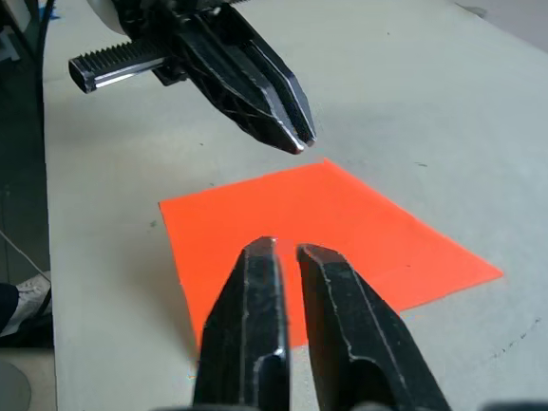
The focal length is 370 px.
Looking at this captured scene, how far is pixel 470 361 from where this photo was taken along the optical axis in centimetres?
16.1

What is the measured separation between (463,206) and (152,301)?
172 mm

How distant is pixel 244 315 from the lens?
63 mm

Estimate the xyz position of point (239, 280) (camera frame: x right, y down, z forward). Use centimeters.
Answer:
(-0.7, 1.5, 7.3)

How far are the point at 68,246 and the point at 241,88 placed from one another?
123mm

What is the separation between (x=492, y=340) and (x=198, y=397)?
158mm

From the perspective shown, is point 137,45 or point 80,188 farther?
point 80,188

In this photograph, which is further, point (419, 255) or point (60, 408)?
point (419, 255)

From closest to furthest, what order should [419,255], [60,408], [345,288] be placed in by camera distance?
[345,288] < [60,408] < [419,255]

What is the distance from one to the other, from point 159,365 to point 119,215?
0.285ft

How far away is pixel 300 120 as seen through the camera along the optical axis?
0.506ft

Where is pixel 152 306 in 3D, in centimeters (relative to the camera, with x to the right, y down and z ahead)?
(-5.4, 4.5, 16.4)

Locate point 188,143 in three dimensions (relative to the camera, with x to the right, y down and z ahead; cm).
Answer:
(-5.5, -4.0, 23.9)

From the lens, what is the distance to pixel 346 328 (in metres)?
0.062

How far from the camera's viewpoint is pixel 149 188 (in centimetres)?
21.1

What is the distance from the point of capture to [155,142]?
242 millimetres

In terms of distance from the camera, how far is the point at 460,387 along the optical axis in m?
0.154

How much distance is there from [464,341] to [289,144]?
0.382ft

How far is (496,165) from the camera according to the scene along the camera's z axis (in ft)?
0.763

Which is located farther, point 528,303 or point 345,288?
point 528,303

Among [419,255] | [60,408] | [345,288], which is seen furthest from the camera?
[419,255]

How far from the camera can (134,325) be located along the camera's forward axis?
0.159 meters

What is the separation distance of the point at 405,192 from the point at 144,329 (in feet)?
0.508
